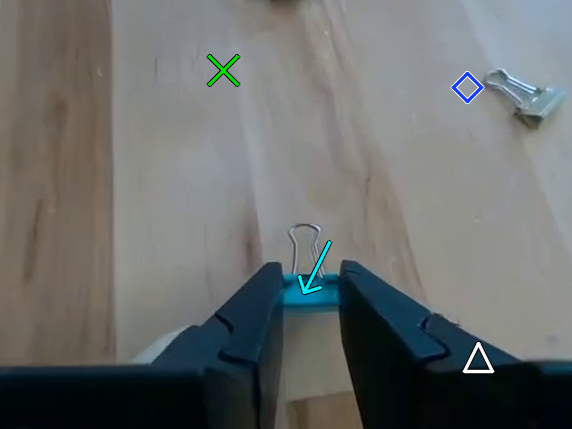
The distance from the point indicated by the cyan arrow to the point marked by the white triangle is 0.053 meters.
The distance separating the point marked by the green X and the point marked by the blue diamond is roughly 0.086 meters.
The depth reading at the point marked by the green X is 0.147 meters.
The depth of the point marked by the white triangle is 0.062 meters.
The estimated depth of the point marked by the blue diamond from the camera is 0.145 meters.
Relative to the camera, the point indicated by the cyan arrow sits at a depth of 0.109 meters.
